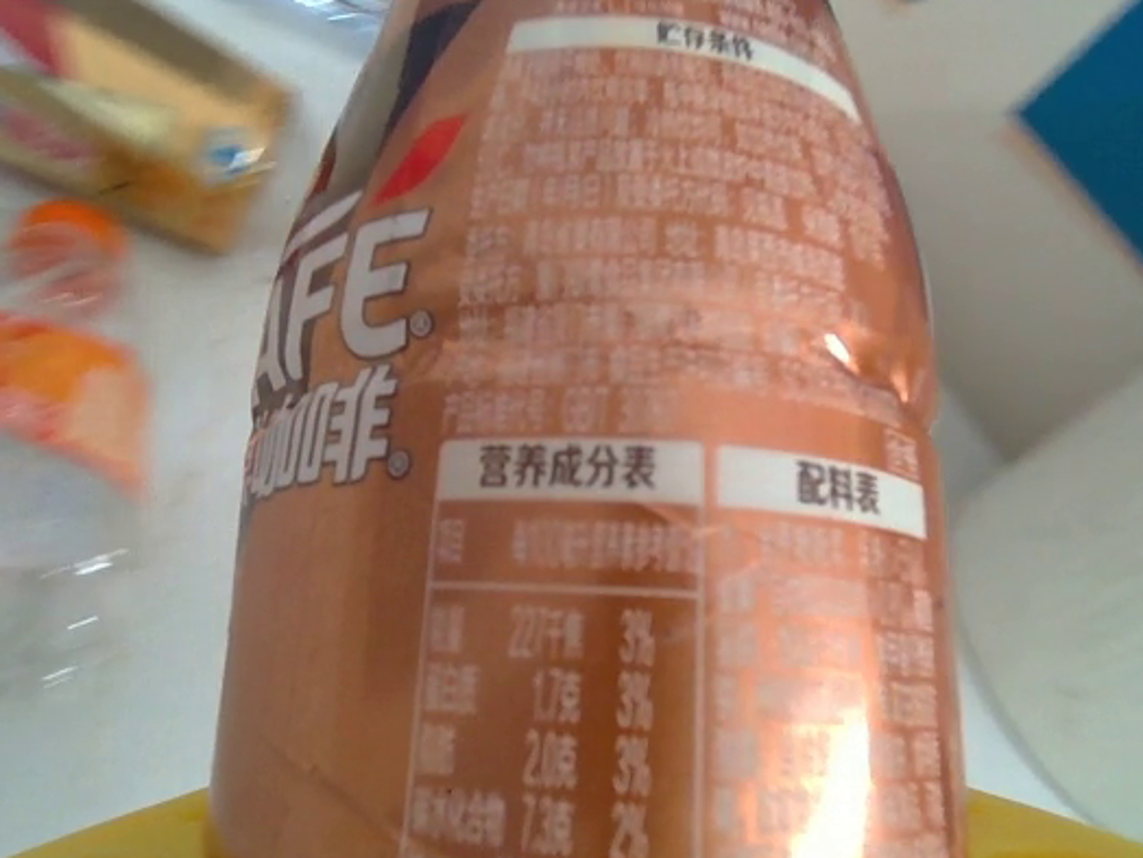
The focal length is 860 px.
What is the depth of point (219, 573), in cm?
25.7
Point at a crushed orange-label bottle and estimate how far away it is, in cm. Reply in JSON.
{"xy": [592, 706], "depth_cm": 5.0}
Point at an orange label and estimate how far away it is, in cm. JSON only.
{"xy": [64, 389], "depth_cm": 20.5}
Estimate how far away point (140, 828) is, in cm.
7.6
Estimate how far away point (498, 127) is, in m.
0.063
